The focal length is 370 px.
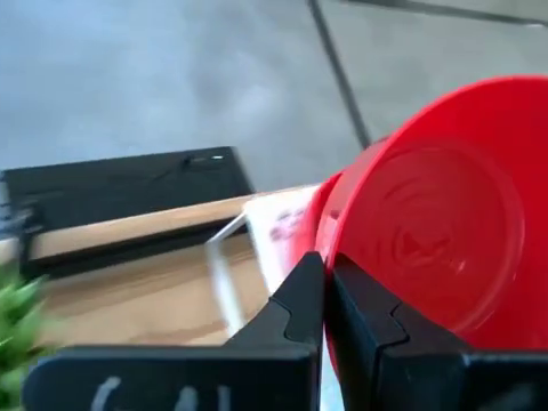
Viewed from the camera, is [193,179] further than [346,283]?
Yes

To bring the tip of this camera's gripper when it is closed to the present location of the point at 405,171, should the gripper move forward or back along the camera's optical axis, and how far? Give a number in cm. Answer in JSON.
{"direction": "forward", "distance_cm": 3.1}

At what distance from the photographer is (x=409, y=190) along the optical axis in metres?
0.142

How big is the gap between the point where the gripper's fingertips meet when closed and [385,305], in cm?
3.7

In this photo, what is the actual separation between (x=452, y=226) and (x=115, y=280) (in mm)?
338

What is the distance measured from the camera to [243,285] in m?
0.431

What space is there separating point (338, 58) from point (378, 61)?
0.913 feet

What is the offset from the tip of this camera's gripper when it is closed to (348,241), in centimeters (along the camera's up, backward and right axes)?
(0.7, -2.9, 1.1)

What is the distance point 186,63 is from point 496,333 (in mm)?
1516

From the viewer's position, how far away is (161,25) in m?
1.477

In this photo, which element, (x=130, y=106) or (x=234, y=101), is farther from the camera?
(x=234, y=101)

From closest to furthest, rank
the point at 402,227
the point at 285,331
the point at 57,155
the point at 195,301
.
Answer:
the point at 285,331 → the point at 402,227 → the point at 195,301 → the point at 57,155

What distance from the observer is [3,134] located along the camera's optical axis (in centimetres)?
112.3

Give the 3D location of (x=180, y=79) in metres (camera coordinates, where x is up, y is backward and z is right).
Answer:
(0.481, -1.436, -0.353)

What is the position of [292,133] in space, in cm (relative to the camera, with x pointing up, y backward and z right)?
(30.8, -157.7, 8.2)

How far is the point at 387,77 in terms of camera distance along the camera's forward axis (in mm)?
1957

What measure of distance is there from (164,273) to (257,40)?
1.493m

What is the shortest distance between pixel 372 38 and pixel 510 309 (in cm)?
213.2

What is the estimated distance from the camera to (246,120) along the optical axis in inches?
58.99

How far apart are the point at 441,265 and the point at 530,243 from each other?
0.136ft

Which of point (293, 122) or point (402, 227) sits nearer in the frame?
point (402, 227)

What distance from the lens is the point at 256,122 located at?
1.515m

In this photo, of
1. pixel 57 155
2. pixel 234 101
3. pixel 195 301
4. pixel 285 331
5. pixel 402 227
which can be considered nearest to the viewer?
pixel 285 331

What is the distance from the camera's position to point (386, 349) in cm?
5.7

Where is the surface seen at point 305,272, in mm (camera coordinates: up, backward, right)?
(-16, -89, 8)

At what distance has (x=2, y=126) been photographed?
1.129 metres

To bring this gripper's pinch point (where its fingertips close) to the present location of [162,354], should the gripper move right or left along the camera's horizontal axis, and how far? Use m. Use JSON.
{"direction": "left", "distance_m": 0.027}
